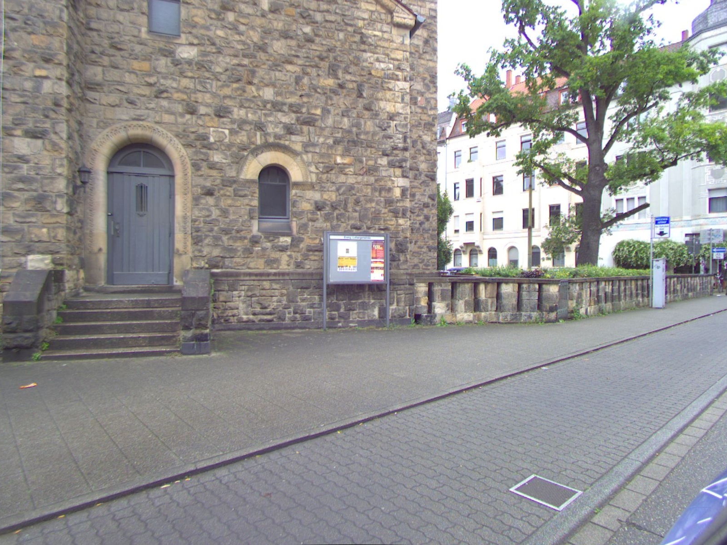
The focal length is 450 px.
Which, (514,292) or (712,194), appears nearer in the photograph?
(514,292)

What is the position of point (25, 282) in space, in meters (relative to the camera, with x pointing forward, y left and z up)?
(6.27, 4.78, -0.13)

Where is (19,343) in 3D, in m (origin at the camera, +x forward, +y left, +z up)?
(6.00, 4.65, -0.92)

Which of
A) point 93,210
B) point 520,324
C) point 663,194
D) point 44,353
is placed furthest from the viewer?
point 663,194

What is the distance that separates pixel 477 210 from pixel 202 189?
140 feet

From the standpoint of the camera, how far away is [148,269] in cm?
888

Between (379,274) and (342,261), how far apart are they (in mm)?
864

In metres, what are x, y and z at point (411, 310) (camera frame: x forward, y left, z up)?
(10.22, -1.09, -0.82)

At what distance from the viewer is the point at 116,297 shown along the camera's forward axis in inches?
326

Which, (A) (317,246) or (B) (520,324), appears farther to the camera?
(B) (520,324)

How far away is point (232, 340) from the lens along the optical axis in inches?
309

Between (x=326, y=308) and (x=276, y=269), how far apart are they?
1.30 meters

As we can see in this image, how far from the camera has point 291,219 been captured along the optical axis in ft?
31.4

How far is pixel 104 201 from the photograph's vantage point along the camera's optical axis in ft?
27.8

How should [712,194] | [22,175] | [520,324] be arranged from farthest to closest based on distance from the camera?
[712,194], [520,324], [22,175]

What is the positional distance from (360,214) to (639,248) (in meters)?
34.9

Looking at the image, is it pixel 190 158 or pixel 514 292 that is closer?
pixel 190 158

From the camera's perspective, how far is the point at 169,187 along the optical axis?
29.5 ft

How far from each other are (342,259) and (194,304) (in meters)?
3.56

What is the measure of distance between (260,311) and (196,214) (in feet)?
7.38

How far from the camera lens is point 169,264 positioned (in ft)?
29.4

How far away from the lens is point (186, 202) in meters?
8.82

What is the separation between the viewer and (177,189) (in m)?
8.79
